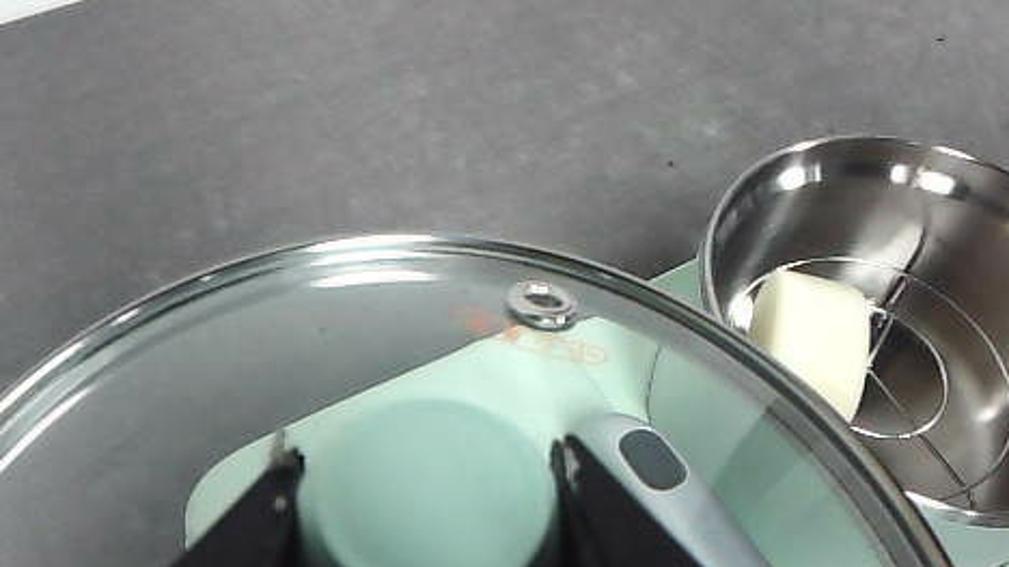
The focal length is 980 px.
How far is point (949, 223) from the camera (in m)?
0.40
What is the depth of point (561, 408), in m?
0.18
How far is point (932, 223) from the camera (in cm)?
39.7
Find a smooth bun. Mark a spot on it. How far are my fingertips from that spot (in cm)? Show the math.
Where the fingertips would meet: at (429, 440), depth: about 13.3 cm
Smooth bun: at (807, 339), depth: about 34.7 cm
Forward = object depth - fingertip depth = 34.7 - 13.3 = 21.4 cm
Right of the fingertips: about 13.3 cm
Down from the fingertips: about 0.8 cm
Total distance = sqrt(forward^2 + right^2 + down^2) = sqrt(21.4^2 + 13.3^2 + 0.8^2) = 25.2 cm
